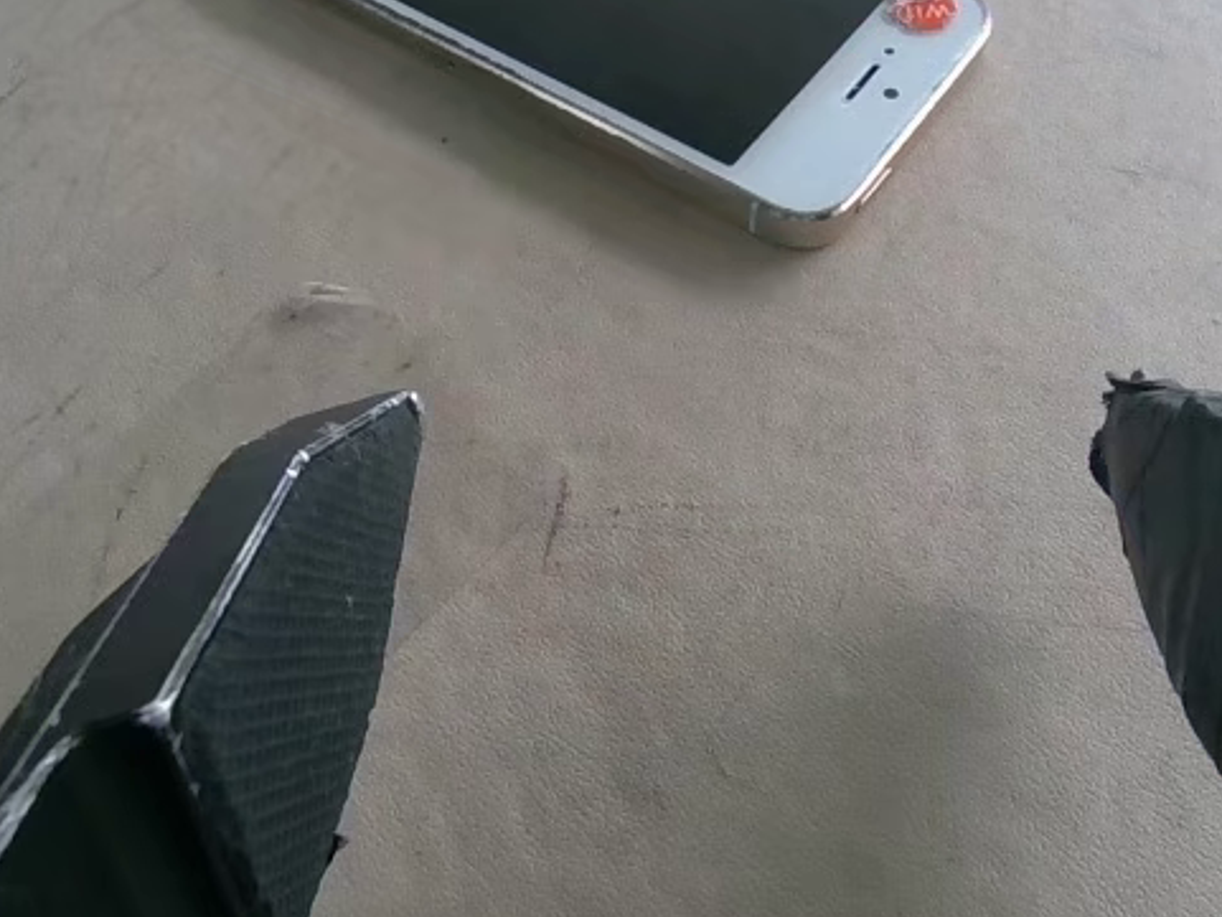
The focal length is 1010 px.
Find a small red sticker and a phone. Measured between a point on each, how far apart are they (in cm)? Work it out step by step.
Small red sticker: at (918, 11), depth ≈ 16.4 cm
Phone: at (760, 57), depth ≈ 15.8 cm
Gap in the image plane ≈ 2.8 cm
Depth gap = 16.4 − 15.8 = 0.6 cm
Total distance = √(gap in the image plane² + depth gap²) = √(2.8² + 0.6²) = 2.9 cm
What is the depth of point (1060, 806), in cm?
10.1
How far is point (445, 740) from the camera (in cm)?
10.7
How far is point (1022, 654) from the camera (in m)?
0.110
